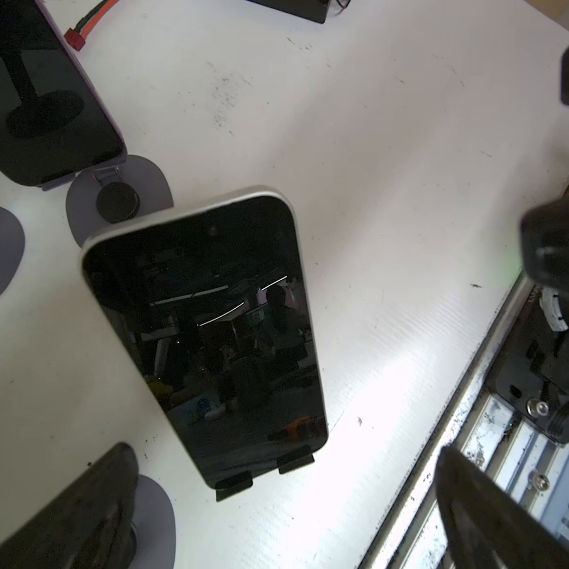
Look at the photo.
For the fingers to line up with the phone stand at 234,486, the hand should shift 0.029 metres left.
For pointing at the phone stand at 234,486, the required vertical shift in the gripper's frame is down.
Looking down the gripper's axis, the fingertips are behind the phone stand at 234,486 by 0.046 metres.
